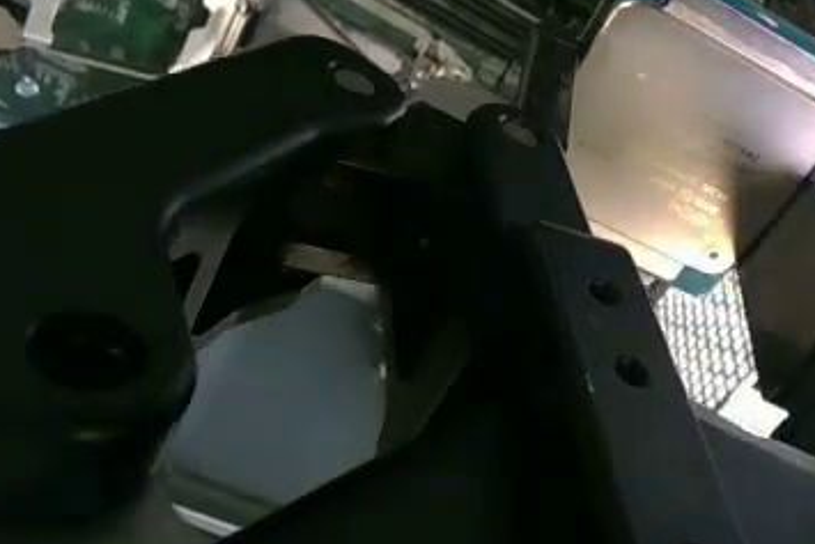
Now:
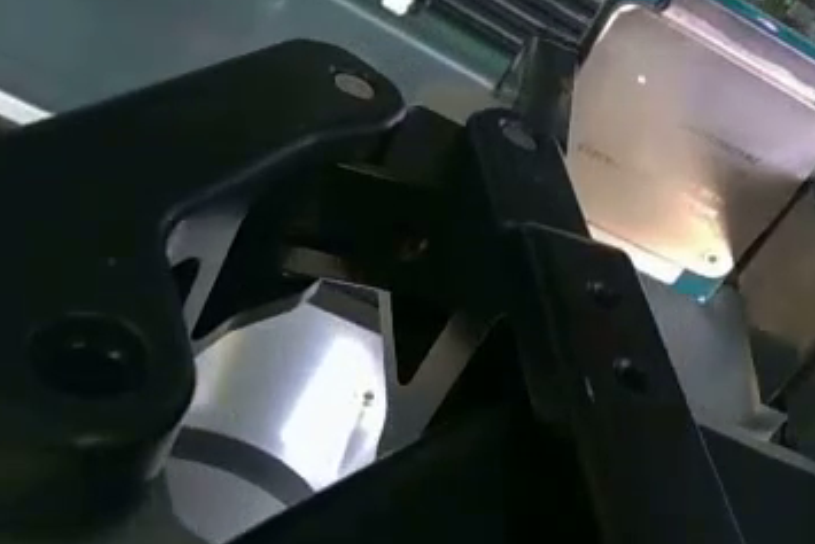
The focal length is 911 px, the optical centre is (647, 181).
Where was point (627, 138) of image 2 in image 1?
moved
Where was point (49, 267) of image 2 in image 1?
on the gripper
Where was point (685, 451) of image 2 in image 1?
on the gripper
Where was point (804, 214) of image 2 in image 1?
on the gripper
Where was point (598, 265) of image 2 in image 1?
on the gripper
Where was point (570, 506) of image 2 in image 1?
on the gripper
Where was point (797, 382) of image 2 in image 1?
on the gripper
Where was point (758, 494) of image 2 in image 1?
on the gripper
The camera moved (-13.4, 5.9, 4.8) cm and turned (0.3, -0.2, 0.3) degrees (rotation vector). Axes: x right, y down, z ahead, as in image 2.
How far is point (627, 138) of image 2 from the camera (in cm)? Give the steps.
In image 1: it moved, so can't triangulate
Depth ≈ 14.3 cm
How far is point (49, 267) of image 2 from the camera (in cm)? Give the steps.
In image 1: it moves with the camera, so can't triangulate
Depth ≈ 6.6 cm
